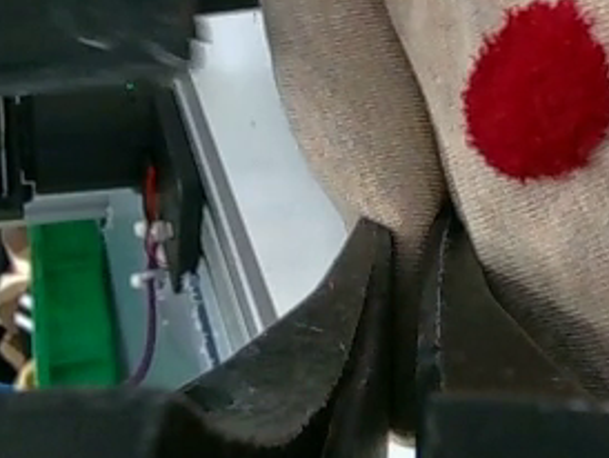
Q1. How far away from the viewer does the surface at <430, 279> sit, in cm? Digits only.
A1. 11.2

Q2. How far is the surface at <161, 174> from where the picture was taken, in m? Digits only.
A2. 0.455

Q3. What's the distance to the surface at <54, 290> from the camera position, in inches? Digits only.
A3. 33.3

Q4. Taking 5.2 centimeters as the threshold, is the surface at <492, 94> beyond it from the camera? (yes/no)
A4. yes

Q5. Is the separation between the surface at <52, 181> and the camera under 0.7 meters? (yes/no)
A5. yes

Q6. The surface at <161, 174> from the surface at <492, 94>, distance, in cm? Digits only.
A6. 36.0

